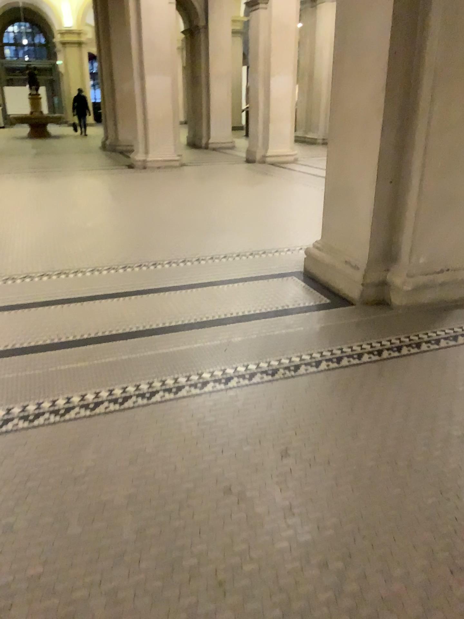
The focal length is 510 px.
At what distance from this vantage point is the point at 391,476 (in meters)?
1.85

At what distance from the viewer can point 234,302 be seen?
3508mm

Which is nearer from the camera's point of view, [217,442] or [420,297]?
[217,442]

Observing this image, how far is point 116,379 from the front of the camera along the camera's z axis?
2.52 metres

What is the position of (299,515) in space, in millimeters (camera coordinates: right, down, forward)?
(224, 691, 1673)

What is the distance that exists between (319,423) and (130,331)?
4.42 ft

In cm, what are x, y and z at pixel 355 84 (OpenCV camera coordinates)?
(79, -138, 326)

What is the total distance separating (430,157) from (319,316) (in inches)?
45.8

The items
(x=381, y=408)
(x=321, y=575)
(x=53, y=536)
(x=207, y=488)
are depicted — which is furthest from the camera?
(x=381, y=408)

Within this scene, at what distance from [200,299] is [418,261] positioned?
1455mm

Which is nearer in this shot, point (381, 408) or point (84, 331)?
point (381, 408)

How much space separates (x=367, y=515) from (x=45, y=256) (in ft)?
12.0

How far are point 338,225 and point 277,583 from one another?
2692 mm

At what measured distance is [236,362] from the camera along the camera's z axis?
106 inches

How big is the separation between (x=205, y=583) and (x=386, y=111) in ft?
8.99

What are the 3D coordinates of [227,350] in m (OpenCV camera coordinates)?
(-0.02, 0.26, 2.82)

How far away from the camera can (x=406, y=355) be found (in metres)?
2.77

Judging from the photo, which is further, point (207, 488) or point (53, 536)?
point (207, 488)

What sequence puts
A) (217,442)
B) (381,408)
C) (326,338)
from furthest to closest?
(326,338) → (381,408) → (217,442)

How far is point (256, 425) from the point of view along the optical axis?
2.15m

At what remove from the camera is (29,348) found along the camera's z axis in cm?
283

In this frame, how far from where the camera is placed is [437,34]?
9.43ft

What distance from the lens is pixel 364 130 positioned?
10.7 feet
